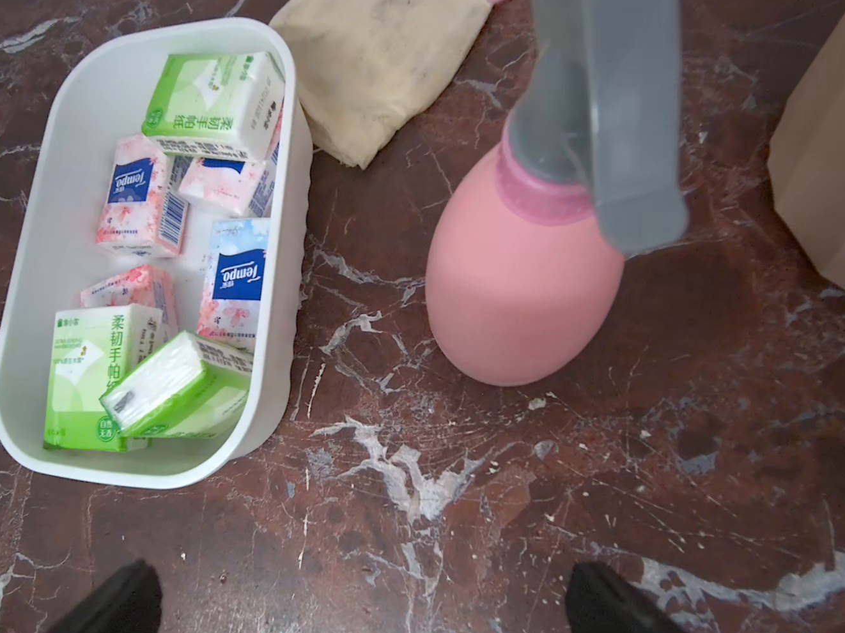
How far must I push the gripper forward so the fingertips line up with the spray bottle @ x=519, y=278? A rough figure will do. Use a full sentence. Along where the gripper points, the separation between its tips and the spray bottle @ x=519, y=278 is 7 cm.
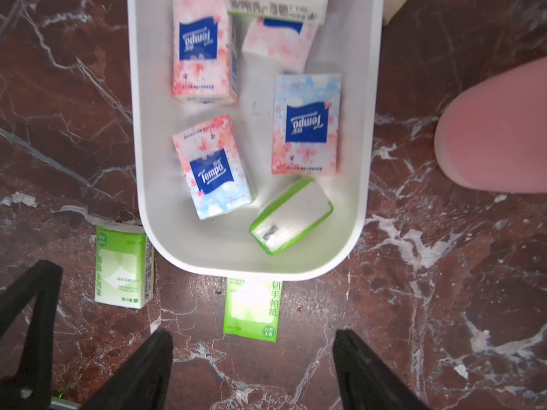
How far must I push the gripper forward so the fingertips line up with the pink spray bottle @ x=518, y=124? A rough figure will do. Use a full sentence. Along where the gripper points, the separation between its tips and the pink spray bottle @ x=518, y=124 is 8 cm.
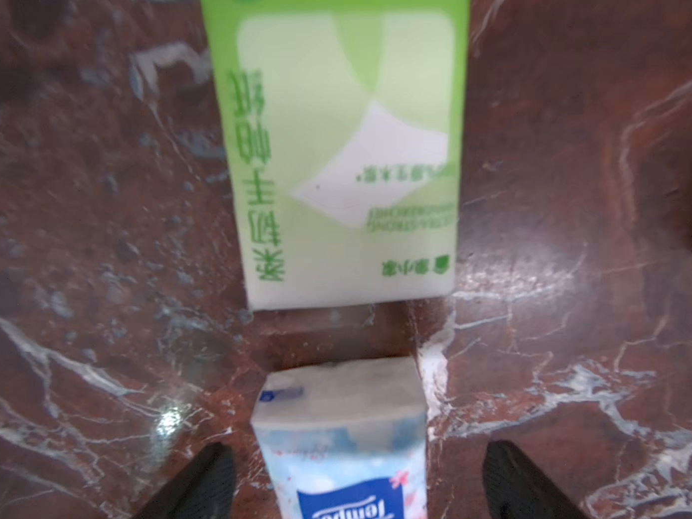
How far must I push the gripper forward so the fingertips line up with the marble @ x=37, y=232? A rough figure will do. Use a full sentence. Along where the gripper points, the separation between its tips and the marble @ x=37, y=232 is 3 cm.
